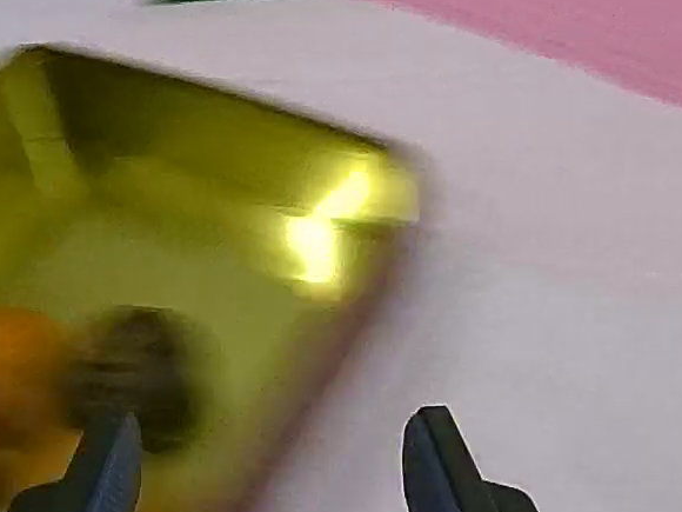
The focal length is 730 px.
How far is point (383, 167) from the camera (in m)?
0.215
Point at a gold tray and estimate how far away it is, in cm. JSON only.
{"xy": [74, 188], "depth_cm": 28.0}
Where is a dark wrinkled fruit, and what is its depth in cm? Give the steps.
Location: (133, 364)
Endpoints: (78, 354), (197, 395)
Size in pixels = sqrt((197 - 78)**2 + (395 - 354)**2) = 126 px
Actual size ~ 3.6 cm
Distance = focal length * actual size / size in pixels = 730 * 3.6 / 126 = 20.9 cm
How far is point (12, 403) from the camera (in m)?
0.193
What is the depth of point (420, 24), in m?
0.348
